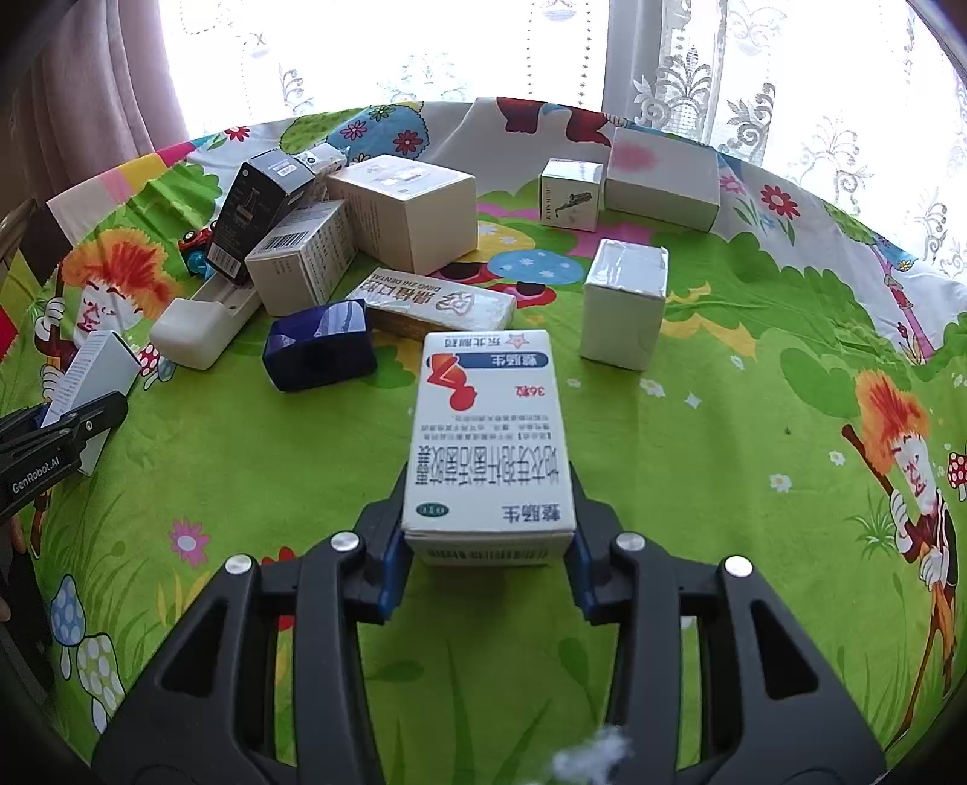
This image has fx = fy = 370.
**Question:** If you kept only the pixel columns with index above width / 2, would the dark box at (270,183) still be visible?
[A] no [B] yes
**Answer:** A

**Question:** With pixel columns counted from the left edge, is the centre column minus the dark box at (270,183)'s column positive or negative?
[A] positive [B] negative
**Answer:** A

